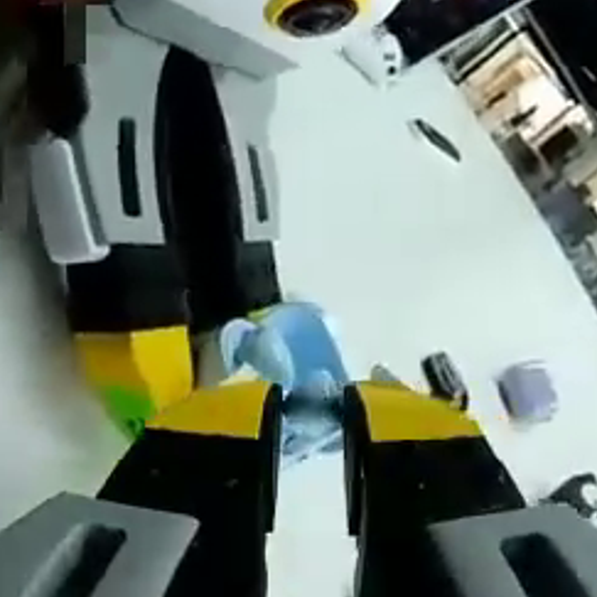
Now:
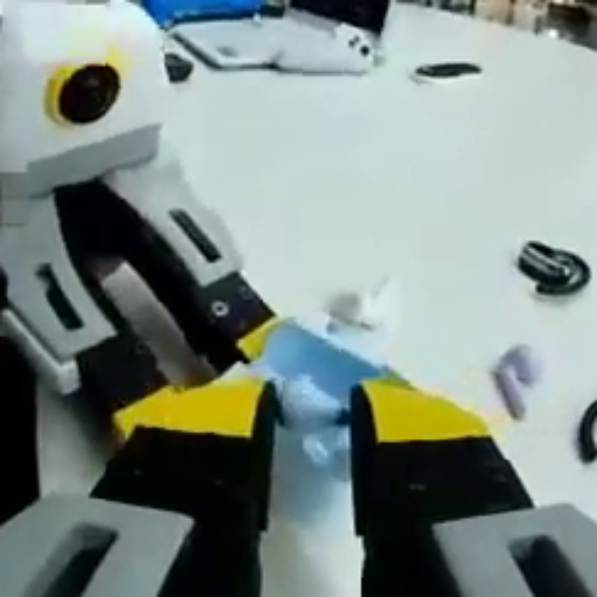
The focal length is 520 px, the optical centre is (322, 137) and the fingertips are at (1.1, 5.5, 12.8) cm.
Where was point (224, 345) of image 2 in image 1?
[235, 305]
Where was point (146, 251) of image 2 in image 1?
[213, 172]
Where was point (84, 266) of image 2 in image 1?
[160, 150]
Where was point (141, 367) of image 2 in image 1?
[172, 296]
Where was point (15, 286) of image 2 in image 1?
[92, 124]
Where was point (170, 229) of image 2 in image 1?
[243, 164]
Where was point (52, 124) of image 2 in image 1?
[264, 11]
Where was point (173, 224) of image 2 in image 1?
[246, 160]
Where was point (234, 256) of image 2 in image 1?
[274, 224]
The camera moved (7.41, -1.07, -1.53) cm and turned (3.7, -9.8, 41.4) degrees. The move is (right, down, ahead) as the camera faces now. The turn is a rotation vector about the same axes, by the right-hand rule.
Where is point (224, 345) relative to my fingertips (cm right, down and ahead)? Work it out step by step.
In image 1: (235, 305)
Lens distortion: large, but it has little effect on this depth
Corrected for the turn = (235, 305) rotated by (-3.7, 9.8, -41.4) degrees = (464, 326)
Disparity in x = 464 - 224 = 240 px
Pixels from centre = 464 - 322 = 142 px
Depth = (focal length · move right - pixels from centre · move ahead) / disparity = (520 · 7.41 - 142 · (-1.53)) / 240 = (3853.2 - (-217.26)) / 240 = 4070.46 / 240 = 17.0 cm
Right of the camera ≈ -3.4 cm
Down from the camera ≈ 7.3 cm
Offset = (right, down, depth) - fingertips = (-3.4, 7.3, 17.0) - (1.1, 5.5, 12.8) = (-4.5, 1.8, 4.2) cm
If I closed now, would that point be between the fingertips? no
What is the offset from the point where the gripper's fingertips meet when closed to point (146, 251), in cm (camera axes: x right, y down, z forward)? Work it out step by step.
In image 1: (213, 172)
Lens distortion: large, but it has little effect on this depth
Corrected for the turn = (213, 172) rotated by (-3.7, 9.8, -41.4) degrees = (357, 235)
Disparity in x = 357 - 146 = 211 px
Pixels from centre = 357 - 322 = 35 px
Depth = (focal length · move right - pixels from centre · move ahead) / disparity = (520 · 7.41 - 35 · (-1.53)) / 211 = (3853.2 - (-53.55)) / 211 = 3906.75 / 211 = 18.5 cm
Right of the camera ≈ -6.6 cm
Down from the camera ≈ 4.3 cm
Offset = (right, down, depth) - fingertips = (-6.6, 4.3, 18.5) - (1.1, 5.5, 12.8) = (-7.7, -1.2, 5.7) cm
If I closed now, would that point be between the fingertips? no
